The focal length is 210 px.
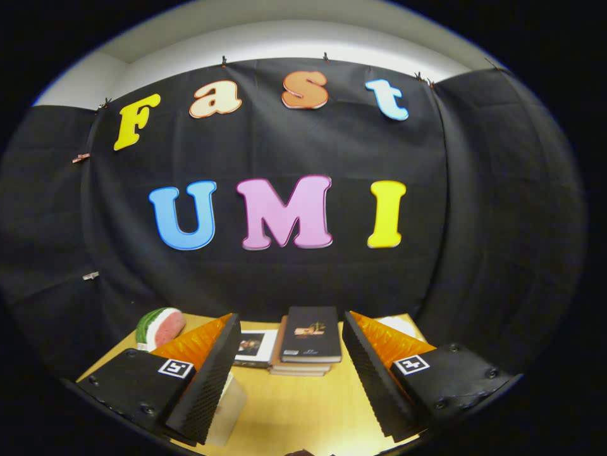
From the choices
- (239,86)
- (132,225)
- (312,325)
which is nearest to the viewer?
(312,325)

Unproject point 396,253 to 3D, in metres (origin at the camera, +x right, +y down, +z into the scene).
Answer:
(0.412, 0.126, 0.851)

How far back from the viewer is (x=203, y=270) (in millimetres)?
821

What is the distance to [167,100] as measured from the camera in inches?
24.43

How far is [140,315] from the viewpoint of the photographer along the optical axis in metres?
0.81

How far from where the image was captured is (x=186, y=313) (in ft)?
2.72

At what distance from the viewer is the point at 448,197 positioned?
81.2cm

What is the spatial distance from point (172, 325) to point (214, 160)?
0.75 m

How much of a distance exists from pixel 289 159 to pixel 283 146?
0.211ft

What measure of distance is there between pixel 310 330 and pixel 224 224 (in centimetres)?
55.4

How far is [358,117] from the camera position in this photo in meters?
0.72

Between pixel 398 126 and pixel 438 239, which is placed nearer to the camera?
pixel 398 126

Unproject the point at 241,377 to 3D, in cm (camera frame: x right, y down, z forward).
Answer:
(-17.6, 50.7, 43.8)

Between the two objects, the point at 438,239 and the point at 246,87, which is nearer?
the point at 246,87

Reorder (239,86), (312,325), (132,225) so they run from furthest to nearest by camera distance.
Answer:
(132,225) → (239,86) → (312,325)

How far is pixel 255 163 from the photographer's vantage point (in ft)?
2.42

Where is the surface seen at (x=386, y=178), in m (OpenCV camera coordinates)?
(0.341, -0.231, 0.783)

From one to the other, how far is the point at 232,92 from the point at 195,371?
96.5 centimetres

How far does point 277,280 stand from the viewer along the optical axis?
84.0 centimetres

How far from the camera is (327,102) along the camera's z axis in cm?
70.3

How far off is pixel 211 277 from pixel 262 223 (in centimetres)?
36.6

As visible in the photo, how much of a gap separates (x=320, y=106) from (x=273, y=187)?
1.445 feet

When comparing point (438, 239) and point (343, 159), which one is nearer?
point (343, 159)
